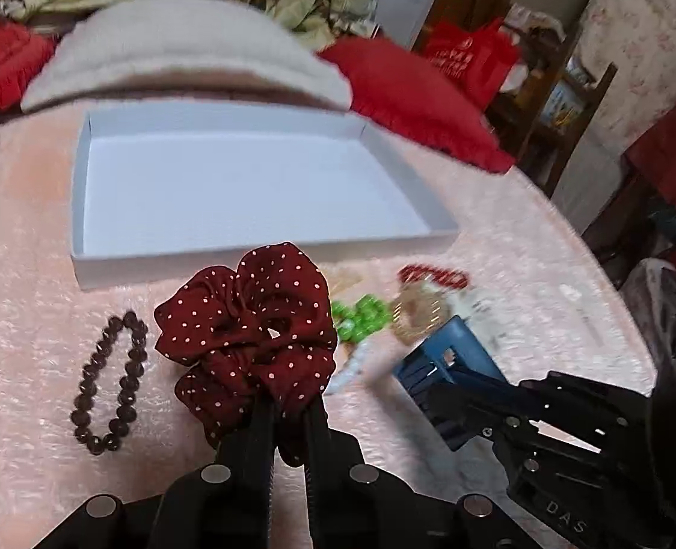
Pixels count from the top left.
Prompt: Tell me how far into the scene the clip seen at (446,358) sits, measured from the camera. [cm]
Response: about 20 centimeters

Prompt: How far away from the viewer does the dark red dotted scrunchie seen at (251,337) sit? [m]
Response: about 0.13 meters

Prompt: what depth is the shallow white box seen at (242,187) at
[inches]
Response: about 13 inches

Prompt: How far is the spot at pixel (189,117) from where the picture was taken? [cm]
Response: about 34 centimeters

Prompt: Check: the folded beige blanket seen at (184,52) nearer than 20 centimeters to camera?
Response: no

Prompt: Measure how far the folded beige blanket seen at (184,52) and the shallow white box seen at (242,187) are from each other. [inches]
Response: about 8 inches

